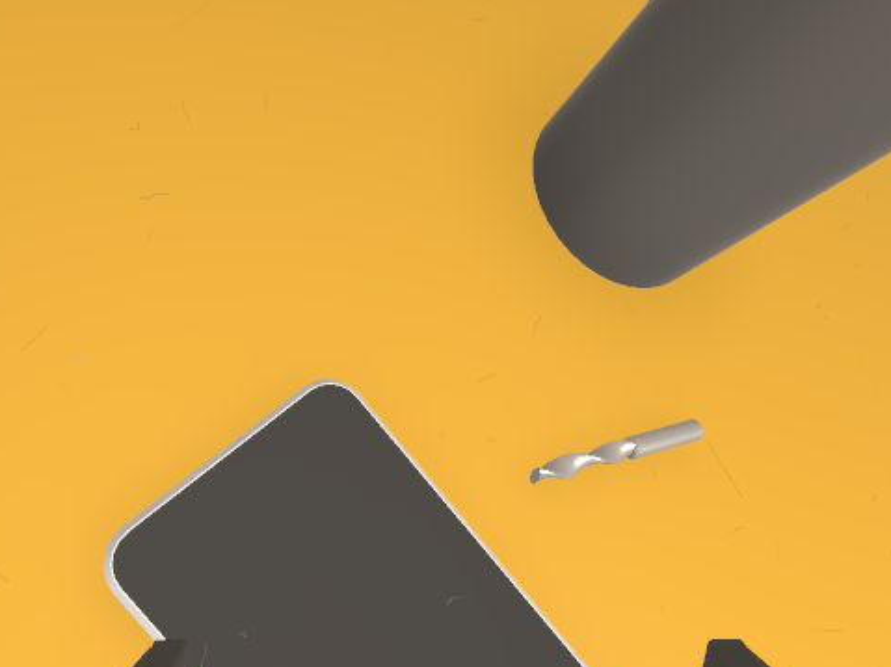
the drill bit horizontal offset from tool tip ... right by 6.3 centimetres
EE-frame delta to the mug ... right by 7.6 centimetres / up by 10.1 centimetres / forward by 7.5 centimetres
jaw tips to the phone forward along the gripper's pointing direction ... 3.0 centimetres
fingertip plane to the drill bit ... 8.8 centimetres
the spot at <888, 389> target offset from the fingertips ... right by 19.7 centimetres / up by 0.6 centimetres / forward by 15.4 centimetres
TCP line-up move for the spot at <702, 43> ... right by 6.5 centimetres / up by 11.6 centimetres
